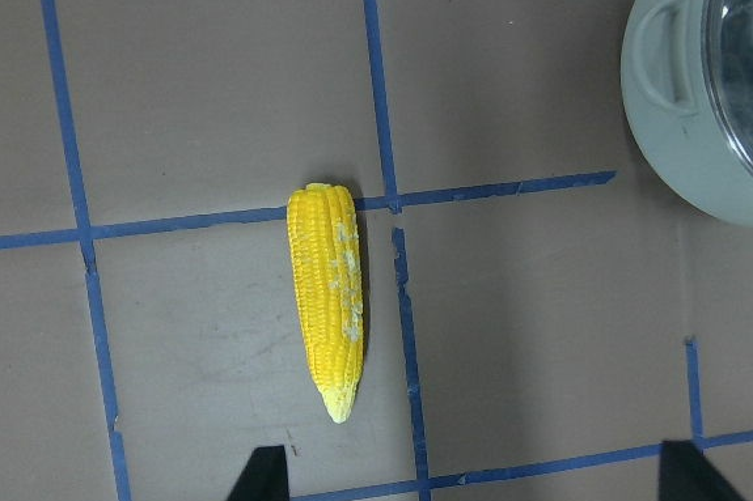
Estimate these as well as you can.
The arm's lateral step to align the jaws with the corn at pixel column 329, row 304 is 0.081 meters to the left.
